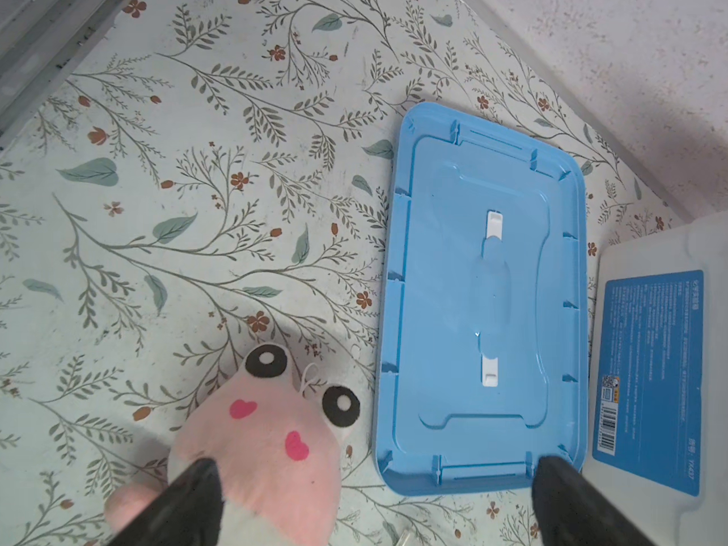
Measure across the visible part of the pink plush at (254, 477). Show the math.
Real span ≈ 10.3 cm
Edges: (168, 459), (338, 496)
Span in the image = √((338 - 168)² + (496 - 459)²) = 174 px
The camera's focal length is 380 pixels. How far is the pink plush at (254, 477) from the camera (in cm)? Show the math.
Distance from the camera = focal length × real span / span in the image = 380 × 10.3 / 174 = 22.5 cm
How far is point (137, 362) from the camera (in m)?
0.263
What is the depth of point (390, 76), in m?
0.375
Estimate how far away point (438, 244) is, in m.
0.367
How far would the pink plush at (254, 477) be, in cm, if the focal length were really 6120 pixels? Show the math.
Distance from the camera = focal length × real span / span in the image = 6120 × 10.3 / 174 = 362.3 cm
